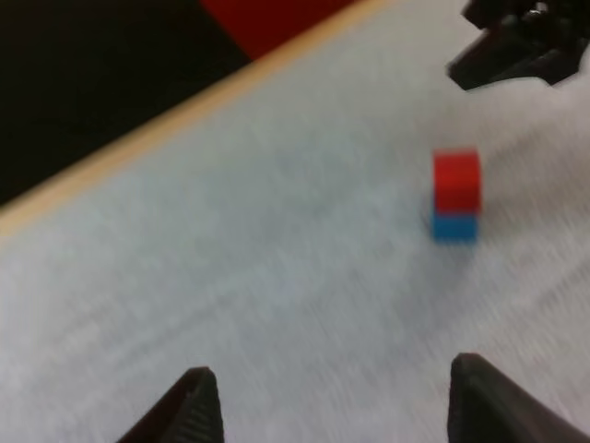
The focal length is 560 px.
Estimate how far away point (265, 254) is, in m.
0.574
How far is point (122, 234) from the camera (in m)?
0.634
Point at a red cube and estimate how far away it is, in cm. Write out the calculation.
Position in the image: (456, 181)
Edges: (458, 149), (458, 213)
Size in the image = 213 − 149 = 64 px
Physical size ≈ 5.8 cm
Depth = focal length × physical size / size in the image = 560 × 5.8 / 64 = 50.8 cm
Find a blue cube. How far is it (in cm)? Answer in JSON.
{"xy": [455, 226], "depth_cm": 51.7}
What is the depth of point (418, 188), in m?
0.584
